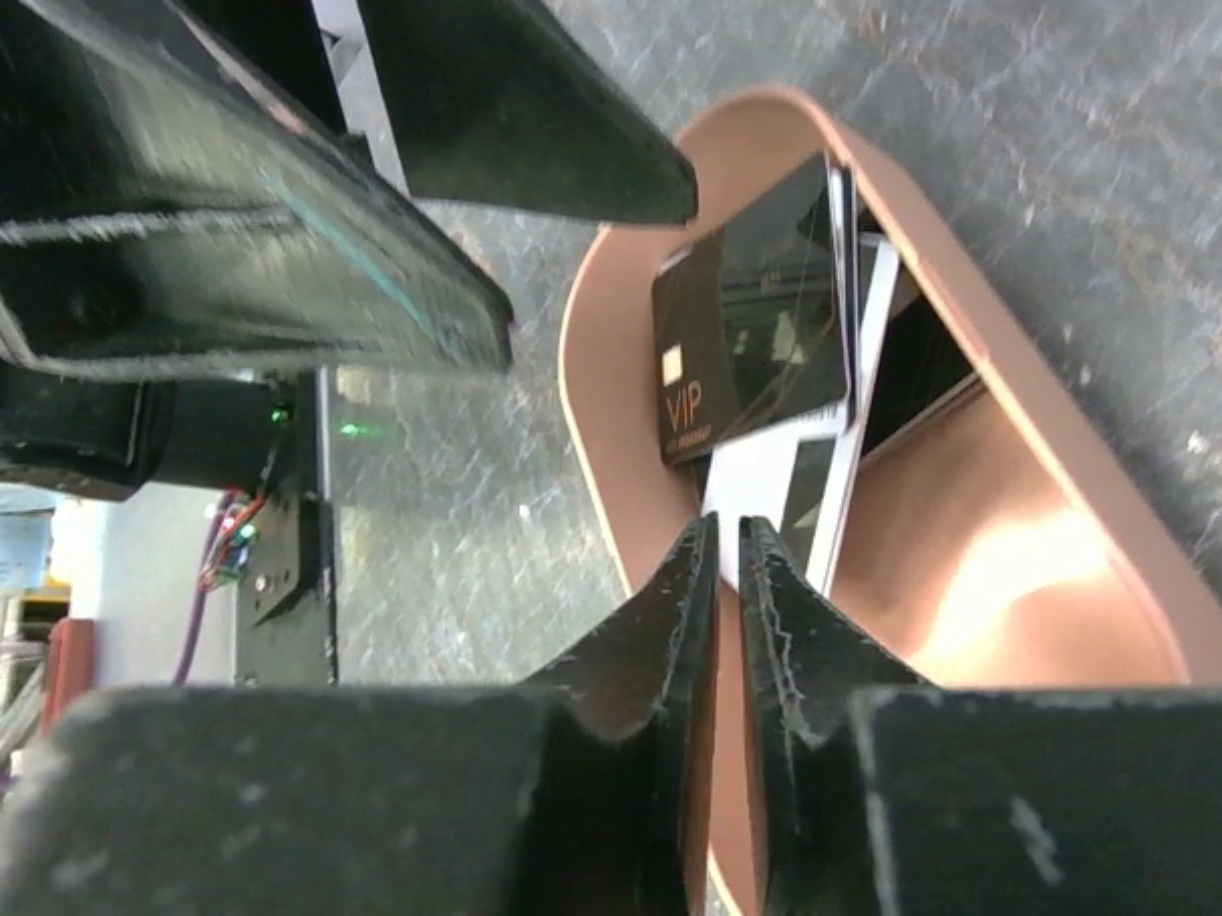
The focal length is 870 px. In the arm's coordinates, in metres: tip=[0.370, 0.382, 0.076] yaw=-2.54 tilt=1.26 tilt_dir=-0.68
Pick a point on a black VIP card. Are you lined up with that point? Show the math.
Black VIP card: at (749, 321)
Spot straight below the gripper: (919, 566)
Offset right in the picture ≈ -0.027 m
Offset up in the picture ≈ 0.058 m
Picture right, in the arm's axes = (cos(yaw), sin(yaw)) = (cos(-2.54), sin(-2.54)) = (-0.824, -0.566)
Picture up, in the arm's axes = (-sin(yaw), cos(yaw)) = (0.566, -0.824)
Move = offset right * picture right + offset up * picture up = -0.027 * (-0.824, -0.566) + 0.058 * (0.566, -0.824) = (0.055, -0.033) m
New position = tip + move = (0.370, 0.382) + (0.055, -0.033) = (0.425, 0.349) m
Length of the move = sqrt(0.055^2 + (-0.033)^2) = 0.064 m
Lined up (within 0.02 m)? 0.064 >= 0.02, so no
